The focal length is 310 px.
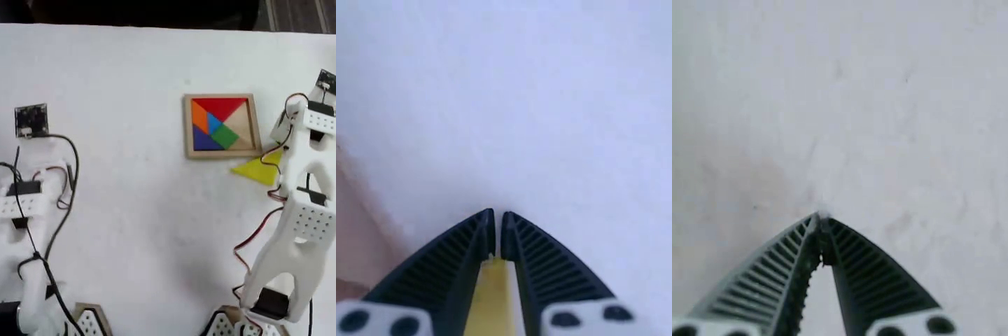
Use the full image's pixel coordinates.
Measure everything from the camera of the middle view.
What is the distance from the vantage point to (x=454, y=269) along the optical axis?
9.4cm

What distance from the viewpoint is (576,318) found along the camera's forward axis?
0.074 meters

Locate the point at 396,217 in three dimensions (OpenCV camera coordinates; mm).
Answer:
(-50, 23, 149)

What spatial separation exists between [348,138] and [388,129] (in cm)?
1.9

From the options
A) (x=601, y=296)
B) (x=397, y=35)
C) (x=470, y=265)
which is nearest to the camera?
(x=601, y=296)

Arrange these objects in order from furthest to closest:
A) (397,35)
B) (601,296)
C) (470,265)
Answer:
(397,35) → (470,265) → (601,296)

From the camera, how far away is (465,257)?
0.099m

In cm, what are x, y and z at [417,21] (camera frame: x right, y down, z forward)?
(-3.6, -6.0, 13.2)

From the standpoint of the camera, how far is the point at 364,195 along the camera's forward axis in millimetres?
149

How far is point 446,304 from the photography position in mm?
81

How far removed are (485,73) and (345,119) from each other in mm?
66

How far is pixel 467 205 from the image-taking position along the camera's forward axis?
14.5 cm

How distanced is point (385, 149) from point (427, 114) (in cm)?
2.6

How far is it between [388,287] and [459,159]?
0.217 ft

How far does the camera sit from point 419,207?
14.7cm

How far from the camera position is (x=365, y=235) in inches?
5.94

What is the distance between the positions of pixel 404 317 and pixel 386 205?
0.083 meters

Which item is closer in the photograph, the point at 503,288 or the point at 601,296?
the point at 601,296

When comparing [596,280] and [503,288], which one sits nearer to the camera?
[596,280]

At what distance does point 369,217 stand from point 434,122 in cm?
5.6

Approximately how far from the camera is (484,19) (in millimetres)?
130

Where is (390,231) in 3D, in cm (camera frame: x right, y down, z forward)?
(-5.4, 3.0, 15.1)
